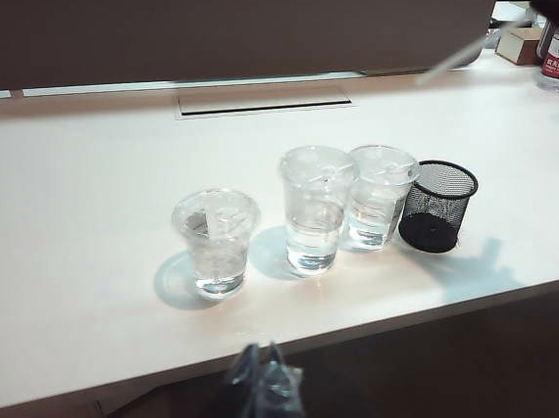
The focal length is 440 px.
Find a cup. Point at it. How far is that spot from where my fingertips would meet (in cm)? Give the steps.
Where the fingertips would meet: at (261, 362), depth ≈ 9.5 cm
Cup: at (215, 219), depth ≈ 51.2 cm
Ahead = object depth - fingertip depth = 51.2 - 9.5 = 41.7 cm
Right of the fingertips ≈ -9.5 cm
Down from the fingertips ≈ 0.3 cm
Straight-line distance = √(ahead² + right² + down²) = √(41.7² + (-9.5)² + 0.3²) = 42.8 cm
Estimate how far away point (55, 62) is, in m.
0.904
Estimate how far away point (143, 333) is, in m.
0.488
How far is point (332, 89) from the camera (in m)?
1.070
